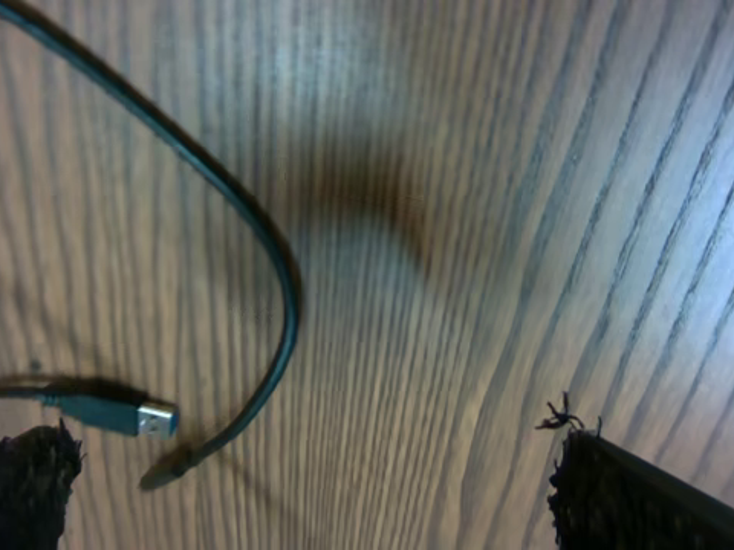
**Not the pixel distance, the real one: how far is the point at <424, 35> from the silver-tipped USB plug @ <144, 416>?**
Somewhere around 15.0 cm.

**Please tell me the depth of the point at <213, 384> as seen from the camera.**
It's about 16.7 cm away.

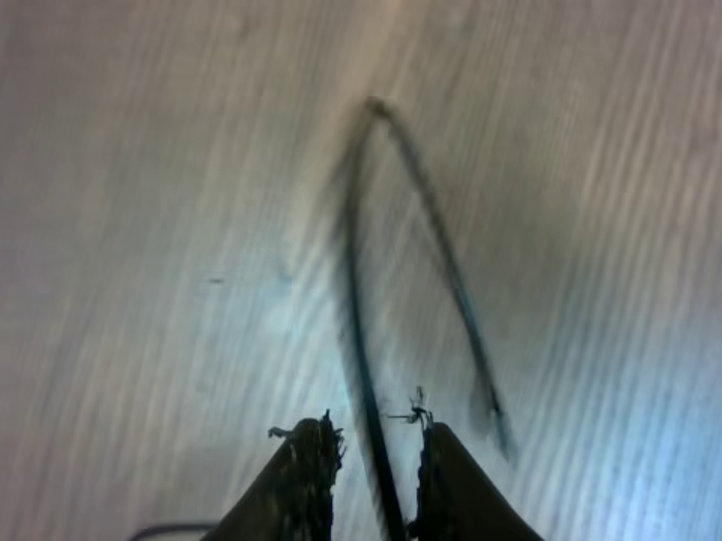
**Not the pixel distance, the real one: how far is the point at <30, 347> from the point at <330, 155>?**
Somewhere around 21.6 cm.

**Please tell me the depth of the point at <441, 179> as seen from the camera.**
It's about 28.6 cm away.

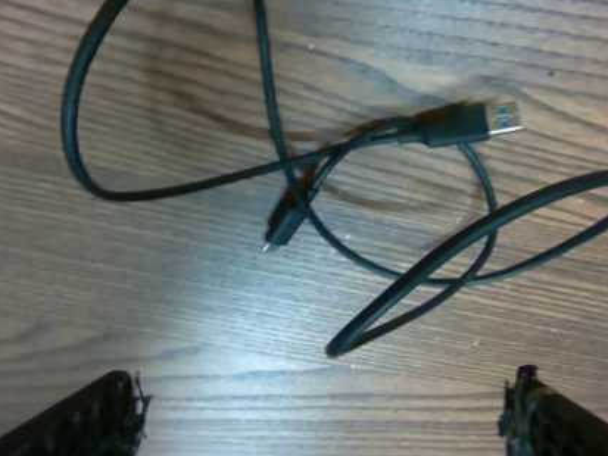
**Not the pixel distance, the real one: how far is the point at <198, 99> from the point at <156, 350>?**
Somewhere around 13.6 cm.

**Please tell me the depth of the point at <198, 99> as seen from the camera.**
It's about 20.2 cm away.

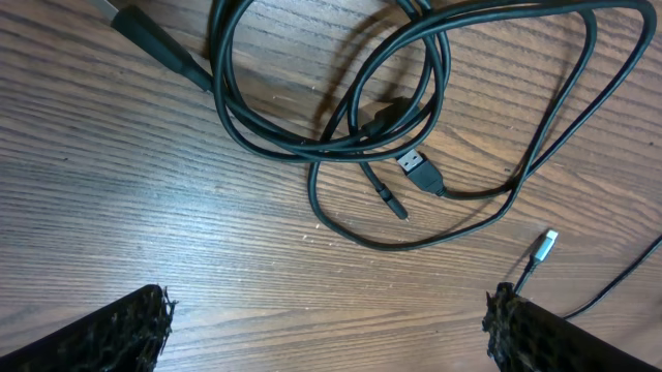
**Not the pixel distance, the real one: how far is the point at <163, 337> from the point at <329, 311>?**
Somewhere around 18.2 cm.

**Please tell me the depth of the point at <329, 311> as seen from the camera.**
It's about 26.4 cm away.

